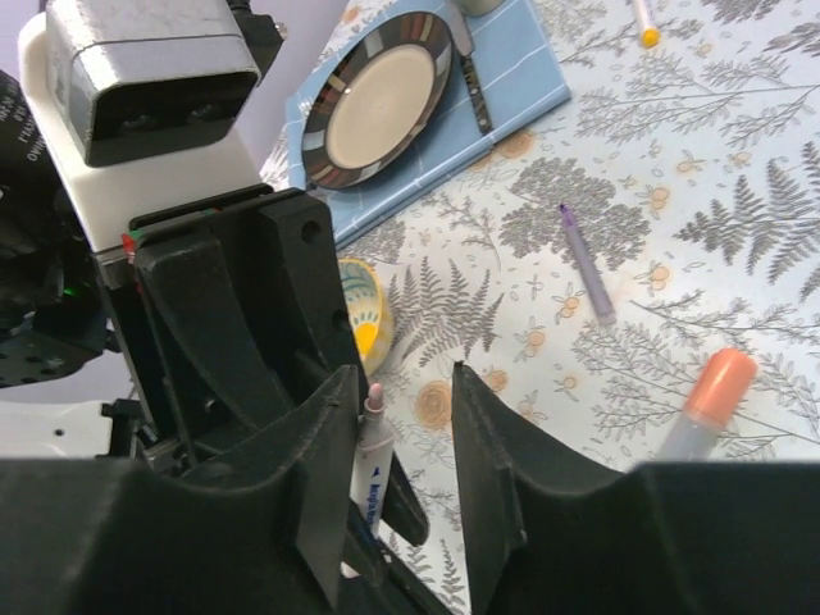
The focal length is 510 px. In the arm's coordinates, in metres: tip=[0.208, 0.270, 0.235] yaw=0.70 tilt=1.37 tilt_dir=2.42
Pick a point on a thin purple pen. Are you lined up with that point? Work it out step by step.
Thin purple pen: at (598, 297)
Spot straight below the gripper: (628, 468)
Gap right in the picture ≈ 0.004 m
Gap up in the picture ≈ 0.112 m
Picture right, in the arm's axes = (cos(yaw), sin(yaw)) = (cos(0.70), sin(0.70)) = (0.765, 0.644)
Picture up, in the arm's axes = (-sin(yaw), cos(yaw)) = (-0.644, 0.765)
Move = gap right * picture right + gap up * picture up = 0.004 * (0.765, 0.644) + 0.112 * (-0.644, 0.765) = (-0.069, 0.088) m
New position = tip + move = (0.208, 0.270) + (-0.069, 0.088) = (0.139, 0.358) m
Length of the move = sqrt((-0.069)^2 + 0.088^2) = 0.112 m
Lined up (within 0.02 m)? 0.112 >= 0.02, so no
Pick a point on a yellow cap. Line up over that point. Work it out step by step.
Yellow cap: at (650, 37)
Spot straight below the gripper: (628, 468)
Gap right in the picture ≈ 0.080 m
Gap up in the picture ≈ 0.315 m
Picture right, in the arm's axes = (cos(yaw), sin(yaw)) = (cos(0.70), sin(0.70)) = (0.765, 0.644)
Picture up, in the arm's axes = (-sin(yaw), cos(yaw)) = (-0.644, 0.765)
Move = gap right * picture right + gap up * picture up = 0.080 * (0.765, 0.644) + 0.315 * (-0.644, 0.765) = (-0.142, 0.292) m
New position = tip + move = (0.208, 0.270) + (-0.142, 0.292) = (0.066, 0.562) m
Length of the move = sqrt((-0.142)^2 + 0.292^2) = 0.325 m
Lined up to begin with (within 0.02 m)? 0.325 >= 0.02, so no
